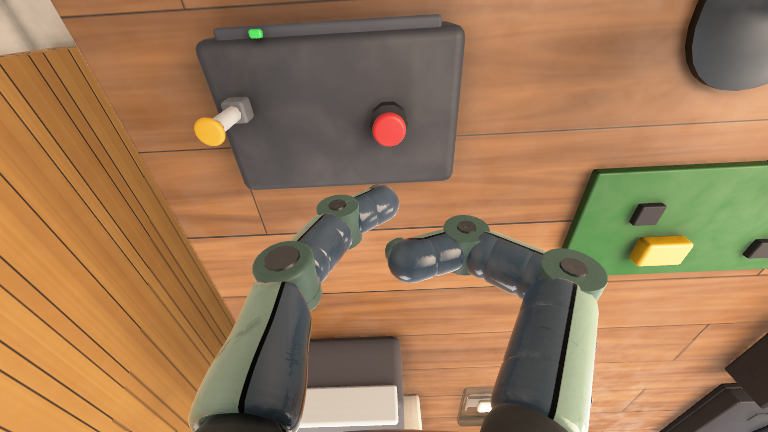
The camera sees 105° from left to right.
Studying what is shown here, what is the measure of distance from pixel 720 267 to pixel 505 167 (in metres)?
0.391

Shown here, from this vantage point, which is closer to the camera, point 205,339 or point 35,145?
point 35,145

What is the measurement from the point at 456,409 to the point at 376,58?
83.6 centimetres

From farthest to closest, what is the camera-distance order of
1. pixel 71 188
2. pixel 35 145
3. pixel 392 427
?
1. pixel 71 188
2. pixel 35 145
3. pixel 392 427

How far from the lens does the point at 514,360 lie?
0.046 m

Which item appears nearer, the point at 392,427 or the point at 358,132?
the point at 358,132

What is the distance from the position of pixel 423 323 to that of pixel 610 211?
33.9 centimetres

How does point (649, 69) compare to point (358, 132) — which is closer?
point (358, 132)

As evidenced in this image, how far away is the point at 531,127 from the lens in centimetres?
33.1

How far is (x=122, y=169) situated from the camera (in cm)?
102.3

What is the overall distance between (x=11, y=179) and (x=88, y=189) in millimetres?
184

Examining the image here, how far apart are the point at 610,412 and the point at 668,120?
822 mm

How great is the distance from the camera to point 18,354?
0.719m

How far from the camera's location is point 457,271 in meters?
0.072

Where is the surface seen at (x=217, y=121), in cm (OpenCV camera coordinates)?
(-11.9, -6.7, 21.2)

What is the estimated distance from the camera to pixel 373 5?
26.4 centimetres

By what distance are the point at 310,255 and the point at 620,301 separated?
0.632m

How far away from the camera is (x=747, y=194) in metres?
0.369

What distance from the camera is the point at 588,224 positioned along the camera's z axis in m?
0.395

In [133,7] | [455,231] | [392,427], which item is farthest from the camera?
[392,427]

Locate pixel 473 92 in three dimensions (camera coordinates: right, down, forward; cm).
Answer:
(9.3, -12.8, 30.9)

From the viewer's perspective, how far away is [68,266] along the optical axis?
838 millimetres

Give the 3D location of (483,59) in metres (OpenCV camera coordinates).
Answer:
(0.097, -0.153, 0.291)
